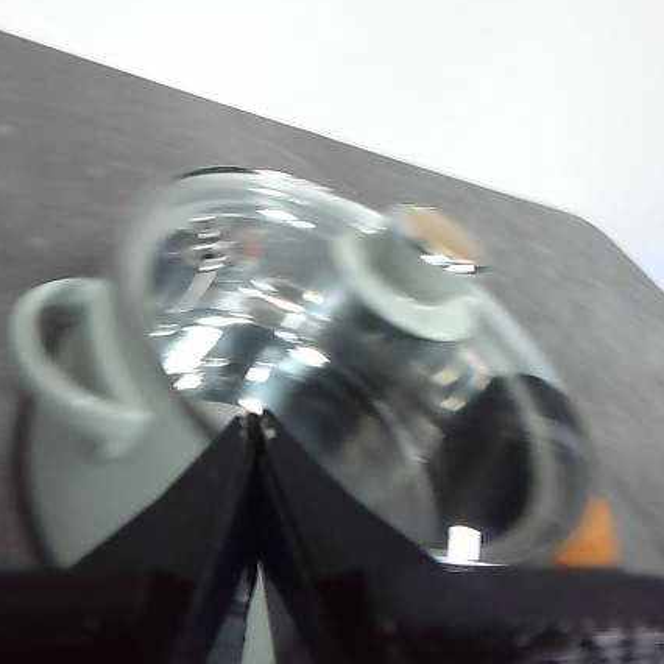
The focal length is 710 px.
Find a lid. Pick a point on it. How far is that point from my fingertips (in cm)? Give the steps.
Where the fingertips would meet: at (254, 433), depth ≈ 13.3 cm
Lid: at (310, 306), depth ≈ 42.1 cm
Forward = object depth - fingertip depth = 42.1 - 13.3 = 28.8 cm
Right of the fingertips ≈ 3.4 cm
Down from the fingertips ≈ -1.8 cm
Distance = √(forward² + right² + down²) = √(28.8² + 3.4² + (-1.8)²) = 29.1 cm
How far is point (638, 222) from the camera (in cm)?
125.4
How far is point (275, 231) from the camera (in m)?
0.391
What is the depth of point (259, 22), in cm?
79.7
